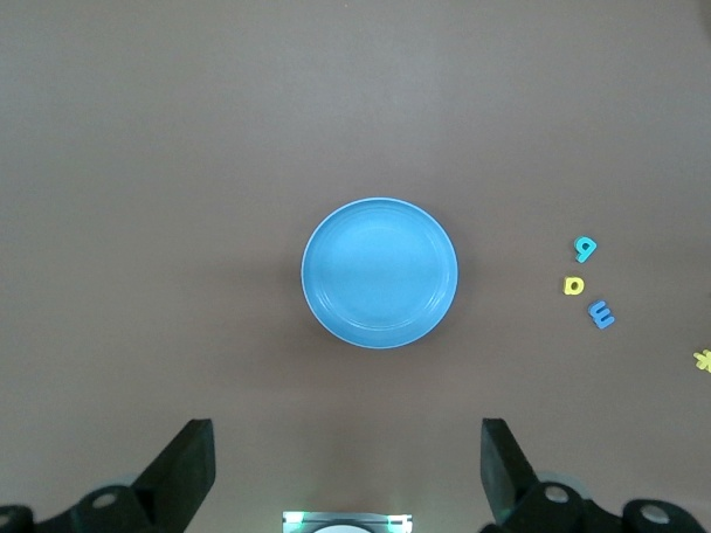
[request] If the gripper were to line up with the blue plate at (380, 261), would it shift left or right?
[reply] right
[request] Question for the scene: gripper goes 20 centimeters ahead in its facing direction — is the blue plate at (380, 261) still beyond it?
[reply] yes
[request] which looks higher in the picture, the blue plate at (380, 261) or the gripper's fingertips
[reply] the blue plate at (380, 261)
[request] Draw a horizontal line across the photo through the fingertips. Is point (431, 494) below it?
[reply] yes
